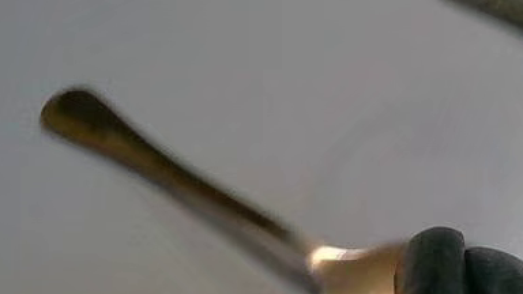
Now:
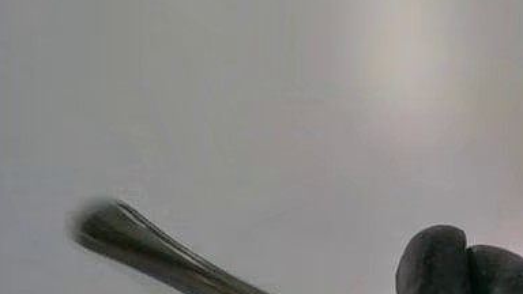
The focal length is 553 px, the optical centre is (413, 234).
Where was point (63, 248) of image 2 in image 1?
[424, 4]
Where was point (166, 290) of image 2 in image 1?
out of view
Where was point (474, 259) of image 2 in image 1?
on the gripper
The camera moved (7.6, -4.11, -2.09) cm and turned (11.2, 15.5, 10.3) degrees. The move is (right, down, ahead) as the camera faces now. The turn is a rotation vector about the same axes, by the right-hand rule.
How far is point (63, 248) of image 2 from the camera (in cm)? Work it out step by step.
Match in image 1: (424, 4)
Lens distortion: small
With the camera's turn undone = (424, 4) rotated by (-11.2, -15.5, -10.3) degrees = (244, 131)
Parallax in x = 244 - 63 = 181 px
Pixels from centre = 244 - 413 = -169 px
Depth = (focal length * move right - pixels from centre * move ahead) / parallax = (553 * 7.6 - (-169) * (-2.09)) / 181 = (4202.8 - 353.21) / 181 = 3849.59 / 181 = 21.3 cm
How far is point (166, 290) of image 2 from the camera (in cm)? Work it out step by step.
Match in image 1: out of view, so can't triangulate
Estimated depth ≈ 19.4 cm
